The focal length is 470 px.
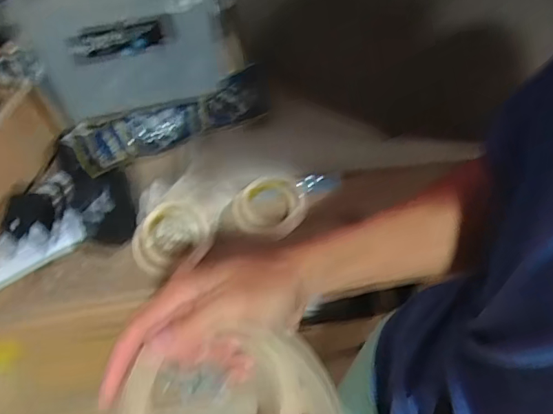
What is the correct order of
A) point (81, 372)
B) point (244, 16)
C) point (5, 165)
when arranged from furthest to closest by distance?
1. point (81, 372)
2. point (244, 16)
3. point (5, 165)

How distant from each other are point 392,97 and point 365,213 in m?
0.24

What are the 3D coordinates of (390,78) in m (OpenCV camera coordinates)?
(0.196, -0.222, 0.813)

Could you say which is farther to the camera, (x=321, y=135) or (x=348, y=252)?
(x=321, y=135)

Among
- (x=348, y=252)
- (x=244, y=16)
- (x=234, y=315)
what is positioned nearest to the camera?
(x=234, y=315)

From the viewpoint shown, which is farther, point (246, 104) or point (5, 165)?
point (246, 104)

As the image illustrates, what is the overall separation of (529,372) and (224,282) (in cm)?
20.0

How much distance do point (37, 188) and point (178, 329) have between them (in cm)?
57.3

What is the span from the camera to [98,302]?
2.201ft

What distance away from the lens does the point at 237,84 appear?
86.0 centimetres

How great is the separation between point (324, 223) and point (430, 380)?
0.30m

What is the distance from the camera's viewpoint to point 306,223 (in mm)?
712

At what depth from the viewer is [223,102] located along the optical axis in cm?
84.0

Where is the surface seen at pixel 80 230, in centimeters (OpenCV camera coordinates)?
(-29.6, 3.6, 70.6)

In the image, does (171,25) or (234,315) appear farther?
(171,25)

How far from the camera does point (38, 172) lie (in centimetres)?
75.5

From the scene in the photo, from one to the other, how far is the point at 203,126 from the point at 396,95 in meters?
0.34

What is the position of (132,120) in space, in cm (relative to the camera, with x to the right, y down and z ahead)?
(-25.0, -15.1, 81.1)

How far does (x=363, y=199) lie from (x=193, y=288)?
0.46 metres

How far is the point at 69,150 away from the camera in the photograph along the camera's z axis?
805mm

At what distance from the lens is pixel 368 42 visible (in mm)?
765

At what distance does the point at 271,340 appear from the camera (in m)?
0.33
